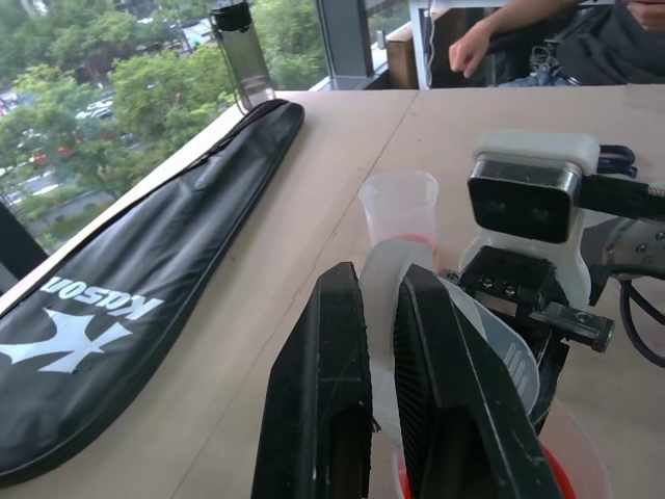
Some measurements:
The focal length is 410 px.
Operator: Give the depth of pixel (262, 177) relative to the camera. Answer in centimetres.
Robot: 54.6 cm.
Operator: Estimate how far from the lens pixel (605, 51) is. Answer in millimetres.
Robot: Close to 857 mm.
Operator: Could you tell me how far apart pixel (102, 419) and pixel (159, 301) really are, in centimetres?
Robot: I'd say 11.4 cm.
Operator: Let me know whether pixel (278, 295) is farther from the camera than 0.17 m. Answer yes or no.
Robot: Yes.
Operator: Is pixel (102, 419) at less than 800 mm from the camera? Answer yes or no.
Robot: Yes.
